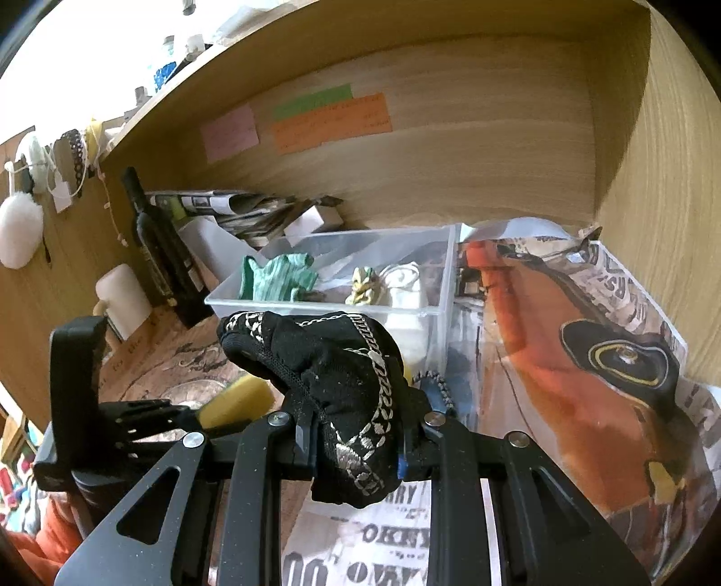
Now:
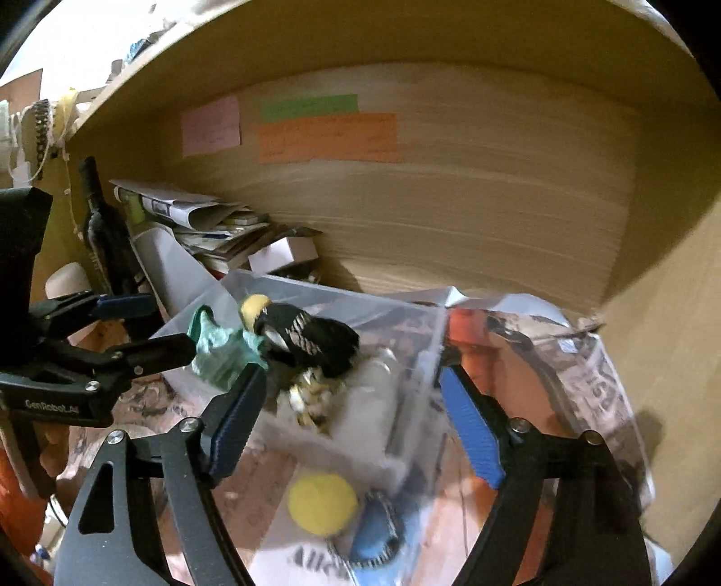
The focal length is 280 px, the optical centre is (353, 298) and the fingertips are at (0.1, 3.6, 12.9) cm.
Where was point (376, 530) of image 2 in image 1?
[435, 404]
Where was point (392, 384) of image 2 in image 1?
[423, 284]
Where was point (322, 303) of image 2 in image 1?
[354, 252]
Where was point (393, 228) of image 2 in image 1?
[400, 183]
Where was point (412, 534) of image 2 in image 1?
[468, 405]
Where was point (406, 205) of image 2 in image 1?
[406, 162]
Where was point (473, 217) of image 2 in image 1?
[463, 160]
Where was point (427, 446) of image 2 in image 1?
[465, 337]
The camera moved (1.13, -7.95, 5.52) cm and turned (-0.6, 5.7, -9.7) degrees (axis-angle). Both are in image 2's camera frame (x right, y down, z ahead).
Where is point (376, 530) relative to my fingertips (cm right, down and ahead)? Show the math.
Same point in image 1: (435, 404)
Lens distortion: too large to triangulate
Depth by eye ≈ 15.4 cm
Right of the camera ≈ 1.7 cm
Down from the camera ≈ 17.2 cm
Offset = (right, down, depth) - fingertips = (1.7, 17.2, 15.4) - (0.1, 3.6, 12.9) = (1.6, 13.6, 2.5) cm
Is that point where the fingertips would close? no
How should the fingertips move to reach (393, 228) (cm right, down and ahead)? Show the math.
Same point in image 1: (400, 183)
Lens distortion: too large to triangulate
Depth by eye ≈ 35.3 cm
Right of the camera ≈ 5.3 cm
Down from the camera ≈ -9.2 cm
Offset = (right, down, depth) - fingertips = (5.3, -9.2, 35.3) - (0.1, 3.6, 12.9) = (5.2, -12.8, 22.4) cm
Is that point where the fingertips would close? no
